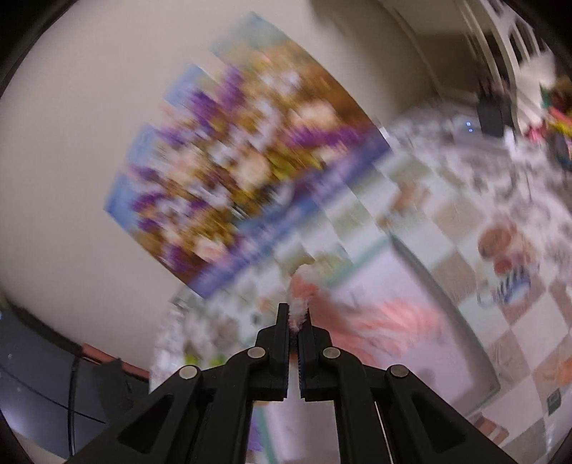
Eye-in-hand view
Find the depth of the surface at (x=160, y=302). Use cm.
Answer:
75.3
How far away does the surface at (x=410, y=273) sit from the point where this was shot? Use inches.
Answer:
9.6
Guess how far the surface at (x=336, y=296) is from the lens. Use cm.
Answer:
30.8
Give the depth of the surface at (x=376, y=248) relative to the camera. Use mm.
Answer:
276
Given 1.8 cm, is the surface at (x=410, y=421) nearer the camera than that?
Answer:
no
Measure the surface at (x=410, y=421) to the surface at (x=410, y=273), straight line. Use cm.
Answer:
23.5
